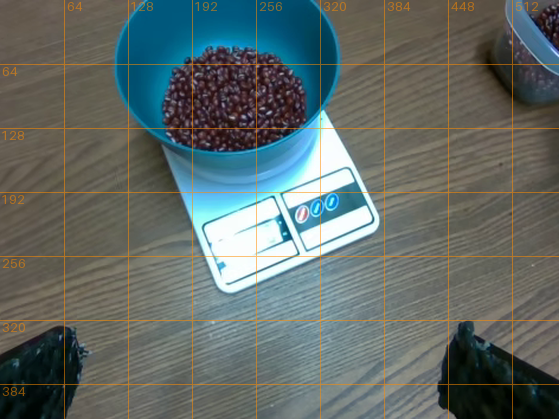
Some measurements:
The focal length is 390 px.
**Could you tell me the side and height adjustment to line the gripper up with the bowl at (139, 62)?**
That's 10.1 centimeters left and 4.7 centimeters up.

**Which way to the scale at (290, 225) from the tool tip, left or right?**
I'm going with right.

